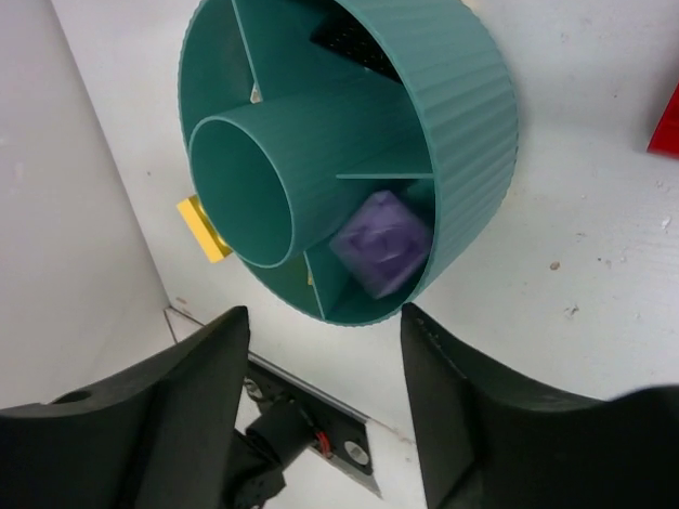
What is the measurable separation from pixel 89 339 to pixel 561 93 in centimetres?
63.0

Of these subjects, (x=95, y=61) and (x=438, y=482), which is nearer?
(x=438, y=482)

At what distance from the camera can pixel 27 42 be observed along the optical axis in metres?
0.471

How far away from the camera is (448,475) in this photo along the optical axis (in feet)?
0.274

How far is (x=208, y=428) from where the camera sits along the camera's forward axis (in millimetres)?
100

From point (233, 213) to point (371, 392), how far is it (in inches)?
9.97

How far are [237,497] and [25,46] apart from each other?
528mm

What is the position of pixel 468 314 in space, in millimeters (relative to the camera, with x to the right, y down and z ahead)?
(82, 38, 272)

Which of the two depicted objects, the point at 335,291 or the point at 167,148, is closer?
the point at 335,291

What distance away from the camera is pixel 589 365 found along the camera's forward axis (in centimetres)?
23.1

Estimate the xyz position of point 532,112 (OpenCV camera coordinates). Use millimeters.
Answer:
(88, -65, 194)

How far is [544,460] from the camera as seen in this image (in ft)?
0.168

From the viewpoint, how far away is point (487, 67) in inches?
6.35

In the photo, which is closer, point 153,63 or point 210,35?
point 210,35

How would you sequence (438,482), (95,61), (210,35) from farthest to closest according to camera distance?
(95,61) → (210,35) → (438,482)

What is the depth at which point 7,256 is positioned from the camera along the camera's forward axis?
0.498m

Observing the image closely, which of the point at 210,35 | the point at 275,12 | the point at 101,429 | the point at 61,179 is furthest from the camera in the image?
the point at 61,179

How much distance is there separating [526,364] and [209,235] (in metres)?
0.199

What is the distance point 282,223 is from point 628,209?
154 mm

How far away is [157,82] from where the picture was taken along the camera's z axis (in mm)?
389

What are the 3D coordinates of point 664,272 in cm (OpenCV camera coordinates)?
(14.4, 0.8, 18.7)

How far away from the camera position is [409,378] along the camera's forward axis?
0.419 ft

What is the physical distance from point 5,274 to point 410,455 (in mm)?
500
